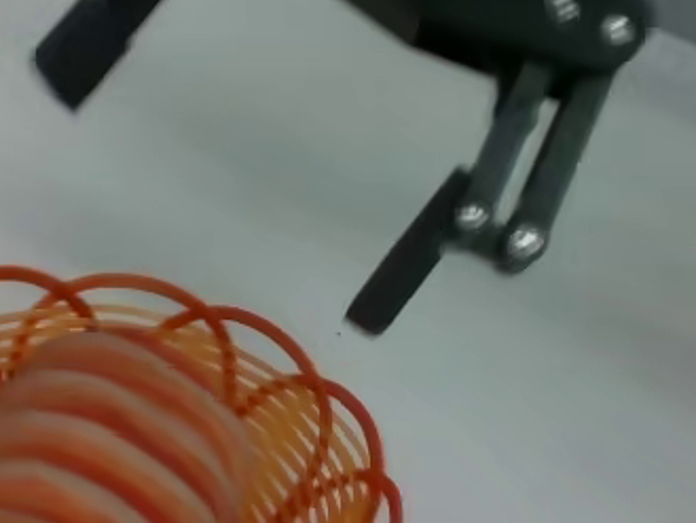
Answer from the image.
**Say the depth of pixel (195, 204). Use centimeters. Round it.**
about 46 cm

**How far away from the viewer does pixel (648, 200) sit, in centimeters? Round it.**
about 58 cm

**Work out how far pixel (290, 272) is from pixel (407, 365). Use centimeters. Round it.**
about 5 cm

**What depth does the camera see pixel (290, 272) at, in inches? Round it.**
about 17 in

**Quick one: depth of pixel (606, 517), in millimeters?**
about 384 mm

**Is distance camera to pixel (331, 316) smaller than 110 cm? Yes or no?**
yes

